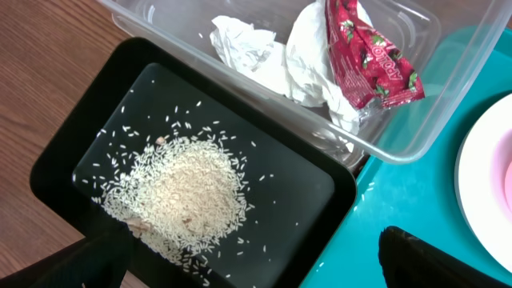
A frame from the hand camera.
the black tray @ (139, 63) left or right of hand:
Left
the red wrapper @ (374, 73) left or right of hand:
Right
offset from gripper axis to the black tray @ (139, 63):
13.0 centimetres to the left; 2.6 centimetres up
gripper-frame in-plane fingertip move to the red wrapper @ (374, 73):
9.5 centimetres to the right; 3.2 centimetres up
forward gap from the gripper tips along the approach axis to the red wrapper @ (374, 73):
14.3 centimetres
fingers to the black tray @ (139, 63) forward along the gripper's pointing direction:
22.4 centimetres
